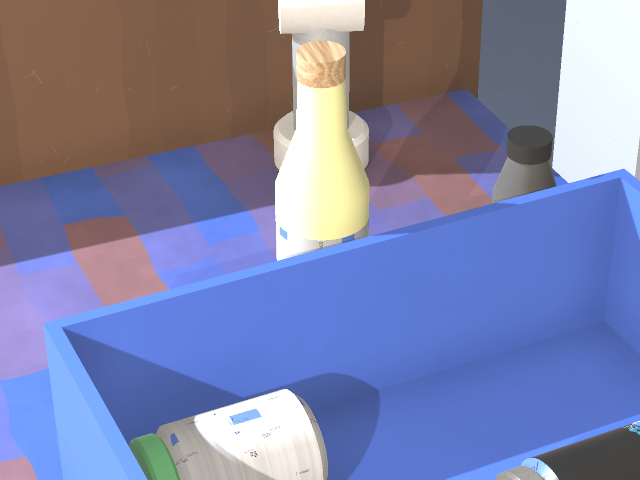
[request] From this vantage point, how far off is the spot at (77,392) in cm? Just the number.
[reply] 85.0
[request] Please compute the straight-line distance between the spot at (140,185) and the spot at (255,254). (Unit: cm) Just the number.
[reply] 14.0
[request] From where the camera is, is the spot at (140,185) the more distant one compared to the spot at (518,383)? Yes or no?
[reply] yes
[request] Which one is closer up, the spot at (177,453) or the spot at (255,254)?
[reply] spot at (177,453)
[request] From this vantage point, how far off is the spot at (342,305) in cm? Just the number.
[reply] 97.6
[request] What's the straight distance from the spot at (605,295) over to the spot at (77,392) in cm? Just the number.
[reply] 40.4
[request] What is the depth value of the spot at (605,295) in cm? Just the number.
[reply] 107.8
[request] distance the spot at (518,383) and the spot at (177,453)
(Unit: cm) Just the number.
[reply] 26.3
